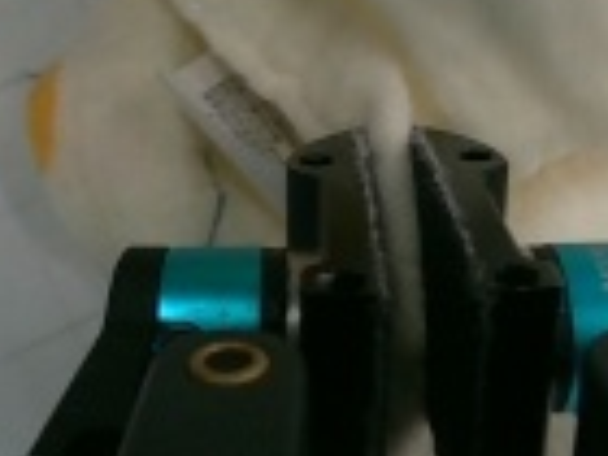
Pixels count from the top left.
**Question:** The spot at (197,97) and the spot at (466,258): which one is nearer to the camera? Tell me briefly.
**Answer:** The spot at (466,258), by the look of it.

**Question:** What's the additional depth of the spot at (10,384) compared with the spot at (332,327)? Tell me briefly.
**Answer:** About 46 mm.

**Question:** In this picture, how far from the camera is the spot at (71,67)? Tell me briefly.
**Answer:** About 135 mm from the camera.

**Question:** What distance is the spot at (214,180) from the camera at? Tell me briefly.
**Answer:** 108 mm.

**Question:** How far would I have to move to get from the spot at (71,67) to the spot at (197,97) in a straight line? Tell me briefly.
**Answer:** Looks like 39 mm.

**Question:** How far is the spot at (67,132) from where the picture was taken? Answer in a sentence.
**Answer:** That's 127 mm.

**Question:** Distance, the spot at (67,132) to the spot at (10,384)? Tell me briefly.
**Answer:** 34 mm

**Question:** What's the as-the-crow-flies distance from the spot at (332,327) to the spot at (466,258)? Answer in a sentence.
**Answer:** That's roughly 13 mm.

